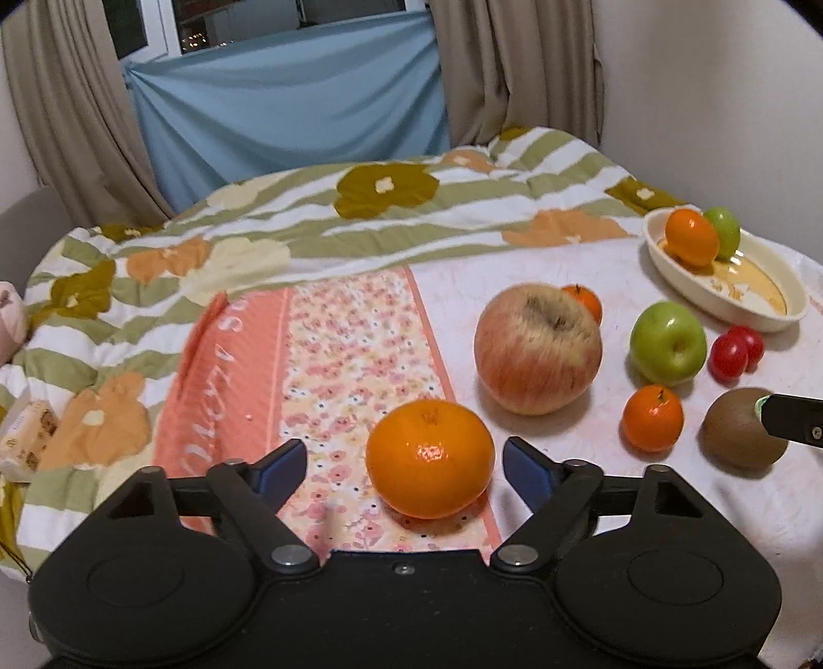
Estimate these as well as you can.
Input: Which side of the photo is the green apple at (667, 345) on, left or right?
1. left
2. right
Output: 2. right
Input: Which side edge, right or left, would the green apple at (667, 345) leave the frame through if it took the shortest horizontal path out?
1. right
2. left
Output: 1. right
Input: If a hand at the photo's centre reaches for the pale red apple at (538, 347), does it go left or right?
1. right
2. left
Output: 1. right
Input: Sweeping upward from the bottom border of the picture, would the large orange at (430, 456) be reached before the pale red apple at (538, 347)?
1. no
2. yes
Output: 2. yes
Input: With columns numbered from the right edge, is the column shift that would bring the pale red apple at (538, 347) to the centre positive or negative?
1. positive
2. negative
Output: 1. positive
